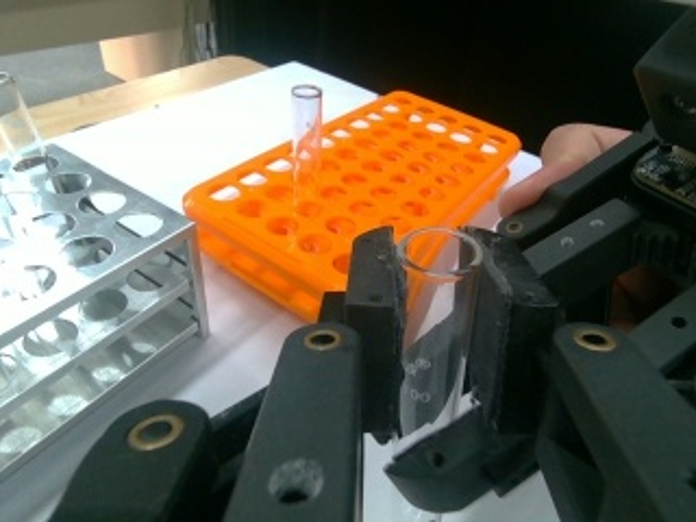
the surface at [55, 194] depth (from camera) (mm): 216
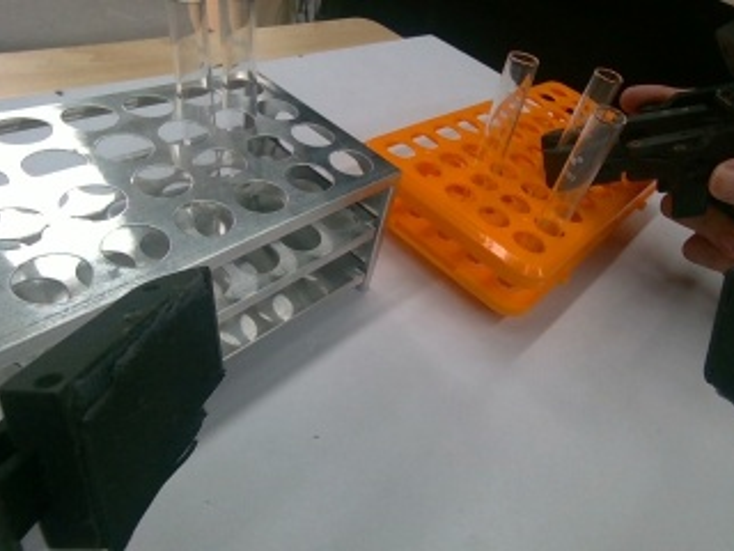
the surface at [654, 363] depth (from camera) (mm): 268
